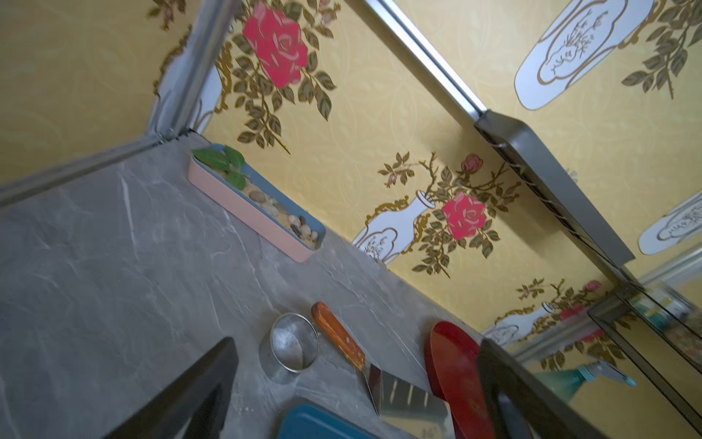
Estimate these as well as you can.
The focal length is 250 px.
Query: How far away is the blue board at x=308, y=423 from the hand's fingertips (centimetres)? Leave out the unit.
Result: 27.5
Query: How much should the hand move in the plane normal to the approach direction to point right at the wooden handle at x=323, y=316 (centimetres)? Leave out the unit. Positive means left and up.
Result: 4.1, -18.3
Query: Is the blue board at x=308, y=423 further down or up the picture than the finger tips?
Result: down
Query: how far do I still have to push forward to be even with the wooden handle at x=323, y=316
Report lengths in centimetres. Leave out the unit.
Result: 17.8
